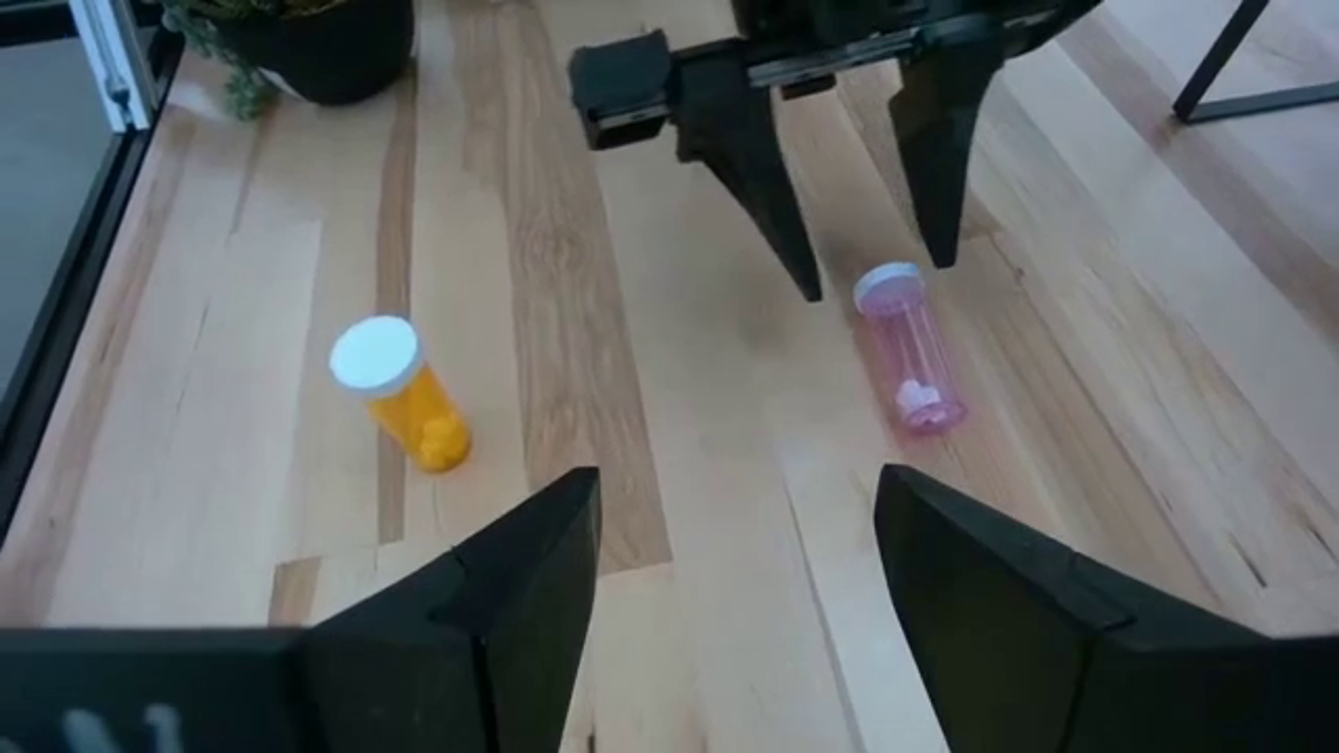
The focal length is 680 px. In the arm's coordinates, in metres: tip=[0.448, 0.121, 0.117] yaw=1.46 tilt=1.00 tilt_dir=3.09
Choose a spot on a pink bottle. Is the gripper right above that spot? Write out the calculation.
Pink bottle: pixel (890, 289)
Going straight down, the gripper lands at: (748, 676)
Error right in the image ≈ 0.061 m
Error up in the image ≈ 0.132 m
Image right, in the arm's axes = (cos(yaw), sin(yaw)) = (cos(1.46), sin(1.46)) = (0.111, 0.994)
Image up, in the arm's axes = (-sin(yaw), cos(yaw)) = (-0.994, 0.111)
Move = error right × image right + error up × image up = 0.061 × (0.111, 0.994) + 0.132 × (-0.994, 0.111) = (-0.124, 0.075) m
Target = tip + move = (0.448, 0.121) + (-0.124, 0.075) = (0.324, 0.196) m
Distance to move = √((-0.124)² + 0.075²) = 0.145 m
Lined up (within 0.02 m)? 0.145 ≥ 0.02, so no
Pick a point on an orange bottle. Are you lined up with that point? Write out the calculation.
Orange bottle: pixel (379, 364)
Going straight down, the gripper lands at: (748, 676)
Error right in the image ≈ -0.103 m
Error up in the image ≈ 0.071 m
Image right, in the arm's axes = (cos(yaw), sin(yaw)) = (cos(1.46), sin(1.46)) = (0.111, 0.994)
Image up, in the arm's axes = (-sin(yaw), cos(yaw)) = (-0.994, 0.111)
Move = error right × image right + error up × image up = -0.103 × (0.111, 0.994) + 0.071 × (-0.994, 0.111) = (-0.082, -0.095) m
Target = tip + move = (0.448, 0.121) + (-0.082, -0.095) = (0.366, 0.026) m
Distance to move = √((-0.082)² + (-0.095)²) = 0.125 m
Lined up (within 0.02 m)? 0.125 ≥ 0.02, so no
